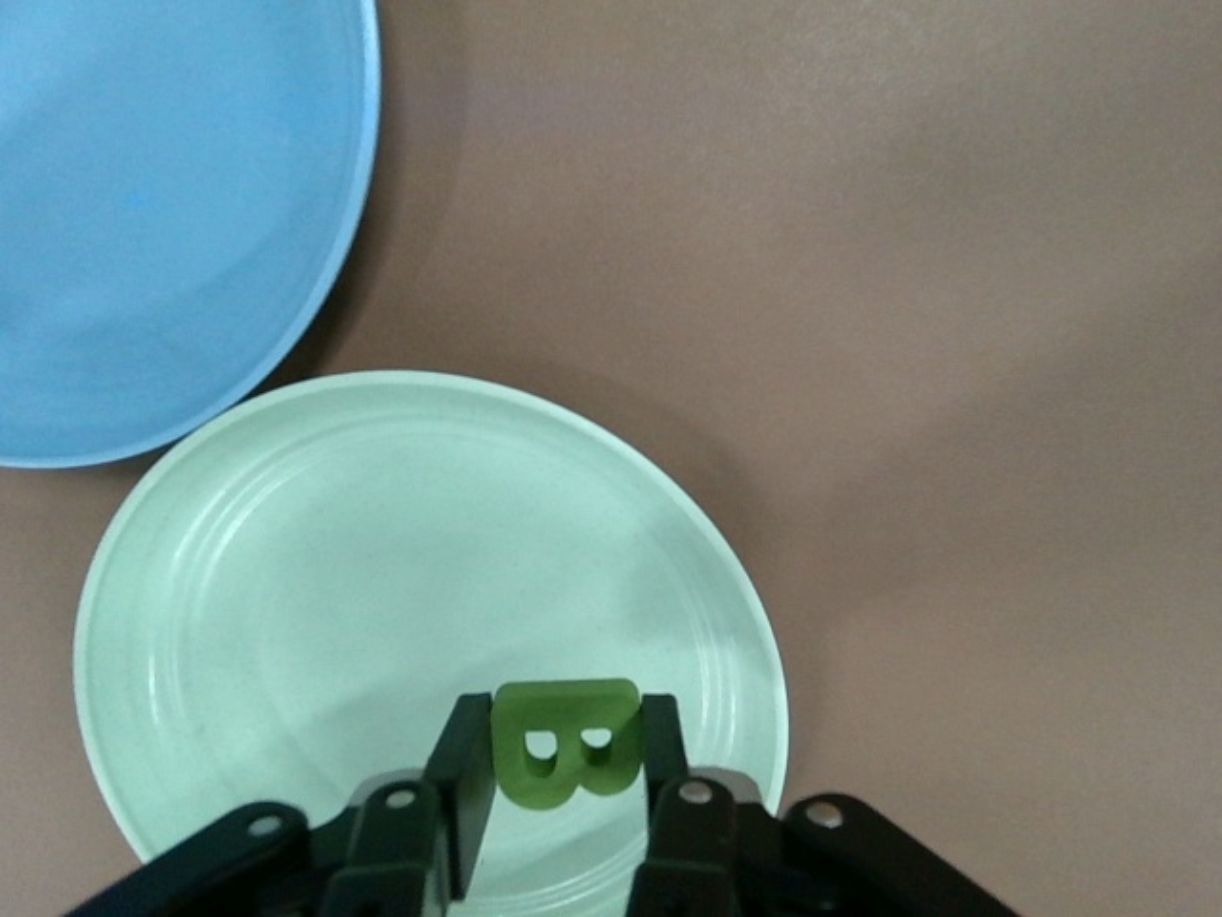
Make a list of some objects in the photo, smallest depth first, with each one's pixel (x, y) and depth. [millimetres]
1. blue plate: [184, 188]; 195 mm
2. light green plate: [296, 600]; 220 mm

